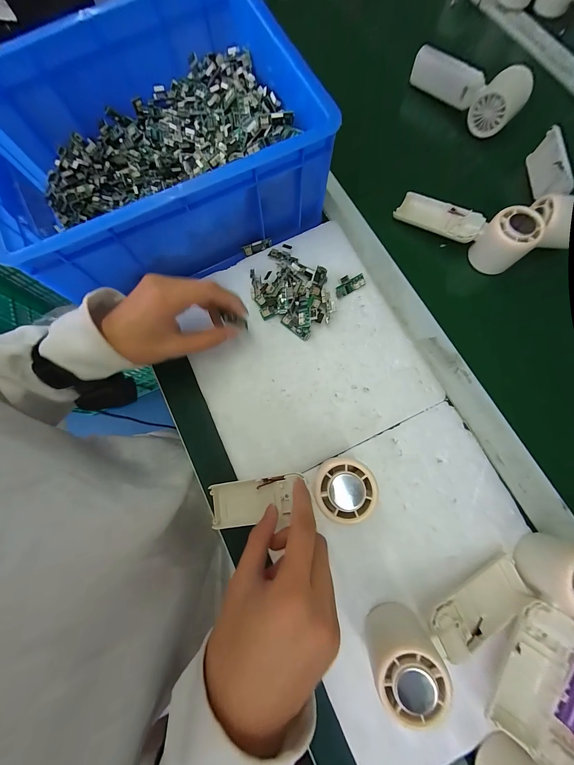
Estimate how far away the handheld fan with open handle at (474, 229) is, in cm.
34.9
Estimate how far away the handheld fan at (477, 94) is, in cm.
38.5
